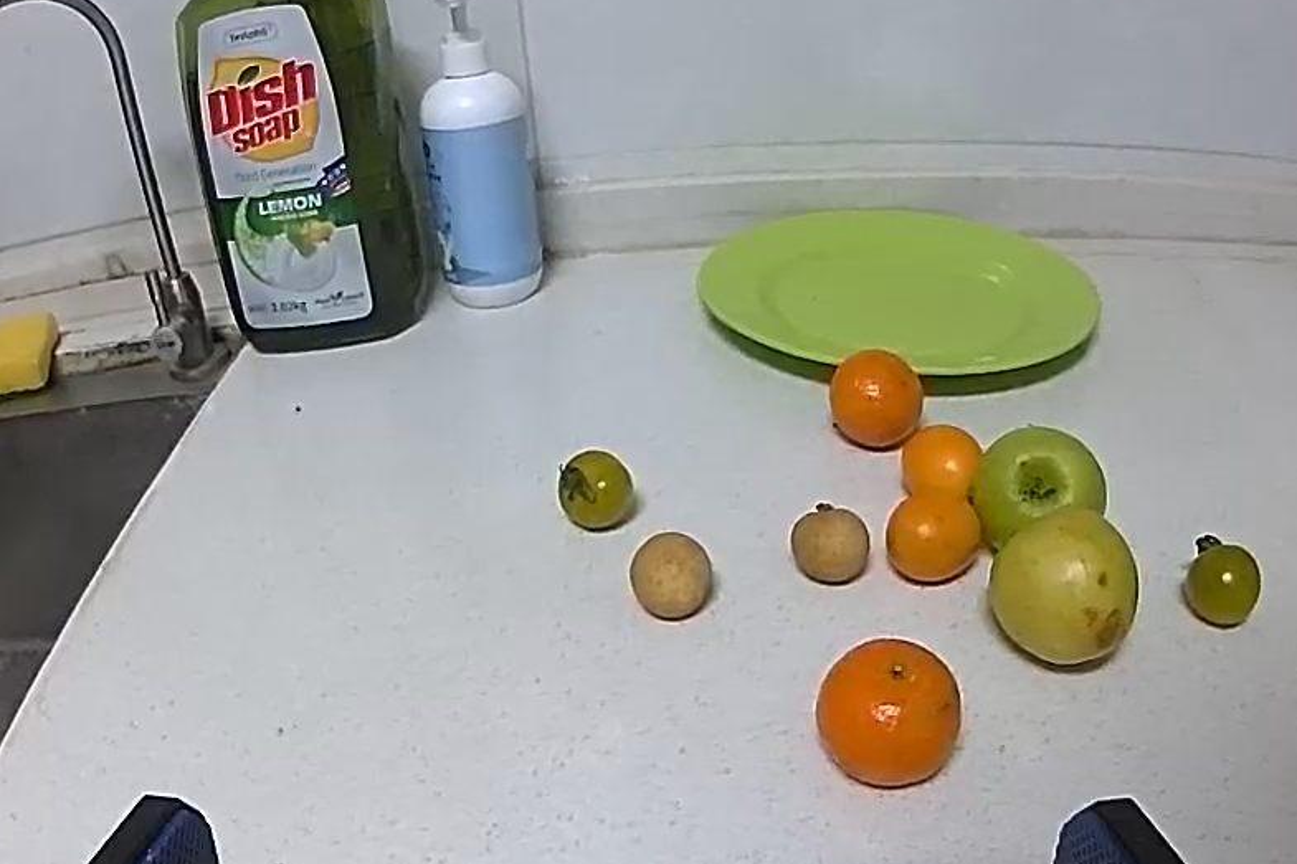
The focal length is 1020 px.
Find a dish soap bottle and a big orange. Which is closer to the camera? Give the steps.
Dish soap bottle: at (303, 137), depth ≈ 48.3 cm
Big orange: at (881, 711), depth ≈ 27.0 cm
Depths: 27.0 < 48.3
Answer: big orange
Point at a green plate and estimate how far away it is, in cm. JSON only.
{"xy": [955, 293], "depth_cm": 54.8}
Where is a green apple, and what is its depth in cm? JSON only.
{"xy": [1038, 473], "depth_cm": 33.7}
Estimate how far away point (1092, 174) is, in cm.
61.0
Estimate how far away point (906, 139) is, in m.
0.614
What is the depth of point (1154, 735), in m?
0.286
